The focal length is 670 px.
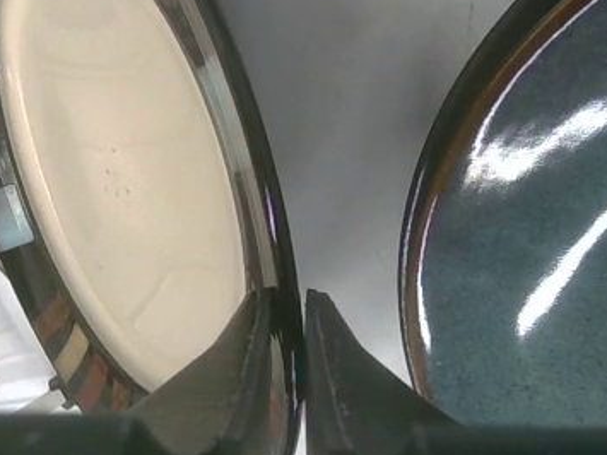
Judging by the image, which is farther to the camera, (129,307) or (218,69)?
(129,307)

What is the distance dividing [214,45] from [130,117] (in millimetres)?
87

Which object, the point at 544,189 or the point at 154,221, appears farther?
the point at 154,221

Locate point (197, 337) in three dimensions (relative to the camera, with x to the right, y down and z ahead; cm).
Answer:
(-3.9, 4.0, 24.3)

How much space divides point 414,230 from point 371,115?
5.0 cm

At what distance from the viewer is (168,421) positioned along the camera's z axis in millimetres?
77

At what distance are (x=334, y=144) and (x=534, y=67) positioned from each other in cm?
8.8

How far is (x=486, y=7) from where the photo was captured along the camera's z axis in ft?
0.530

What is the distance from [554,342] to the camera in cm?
16.2

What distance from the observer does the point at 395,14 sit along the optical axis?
177 mm

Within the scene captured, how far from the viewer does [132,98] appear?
0.214 metres

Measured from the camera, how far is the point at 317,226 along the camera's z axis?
0.229 m

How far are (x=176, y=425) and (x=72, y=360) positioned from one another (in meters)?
0.221

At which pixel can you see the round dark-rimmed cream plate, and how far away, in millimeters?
(110,151), 235 millimeters

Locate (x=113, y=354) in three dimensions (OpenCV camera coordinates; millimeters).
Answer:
(-79, 53, 275)

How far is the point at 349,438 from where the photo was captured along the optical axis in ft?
0.232

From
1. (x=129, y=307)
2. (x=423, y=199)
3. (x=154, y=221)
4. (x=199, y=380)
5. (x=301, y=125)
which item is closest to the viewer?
(x=199, y=380)

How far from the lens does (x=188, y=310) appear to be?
24.2 cm
